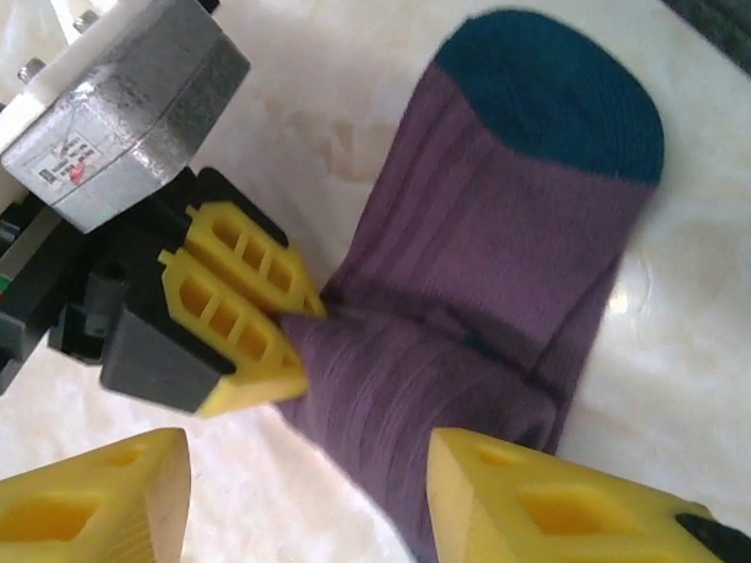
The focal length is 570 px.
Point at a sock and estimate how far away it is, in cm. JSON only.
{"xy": [468, 293], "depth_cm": 18.0}
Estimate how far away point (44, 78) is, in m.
0.106
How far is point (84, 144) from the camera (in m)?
0.111
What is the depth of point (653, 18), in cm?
16.7
